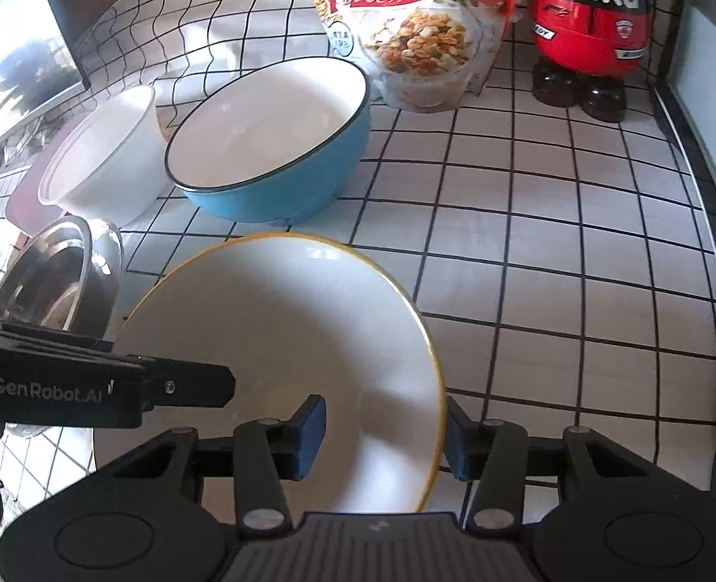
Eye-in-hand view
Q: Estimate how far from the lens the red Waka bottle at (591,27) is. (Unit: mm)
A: Estimated at 195 mm.
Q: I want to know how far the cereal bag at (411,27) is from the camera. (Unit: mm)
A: The cereal bag at (411,27) sits about 247 mm away.
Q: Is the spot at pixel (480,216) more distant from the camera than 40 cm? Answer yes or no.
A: No
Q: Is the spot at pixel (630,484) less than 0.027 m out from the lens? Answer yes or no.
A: No
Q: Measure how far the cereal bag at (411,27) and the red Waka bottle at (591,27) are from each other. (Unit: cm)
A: My estimate is 13.2 cm.
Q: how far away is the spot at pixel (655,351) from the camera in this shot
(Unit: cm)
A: Approximately 17.1 cm.
